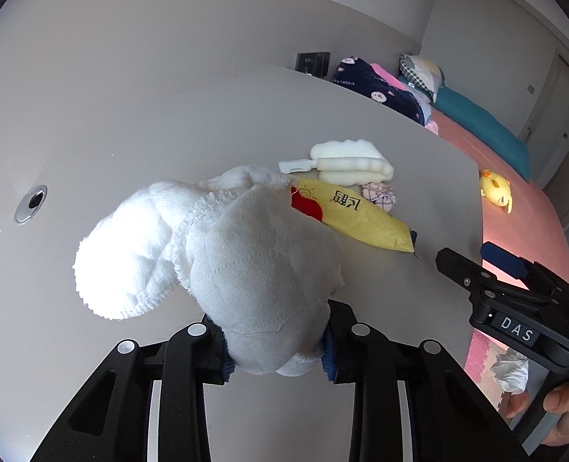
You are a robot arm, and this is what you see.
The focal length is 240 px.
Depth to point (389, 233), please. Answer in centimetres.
Approx. 17.6 centimetres

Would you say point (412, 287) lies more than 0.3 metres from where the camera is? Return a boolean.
False

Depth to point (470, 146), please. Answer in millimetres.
Approx. 1117 millimetres

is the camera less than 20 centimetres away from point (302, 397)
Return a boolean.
True

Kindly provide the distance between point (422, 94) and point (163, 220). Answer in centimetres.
Approx. 180.1 centimetres

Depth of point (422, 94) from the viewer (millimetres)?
Approx. 1247 millimetres

